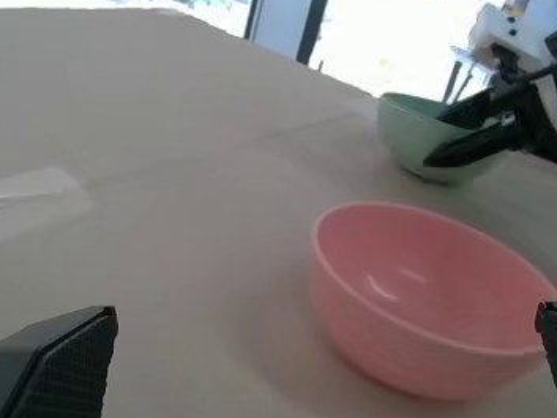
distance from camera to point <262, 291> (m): 0.344
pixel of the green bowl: <422, 139>
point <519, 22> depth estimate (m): 0.467
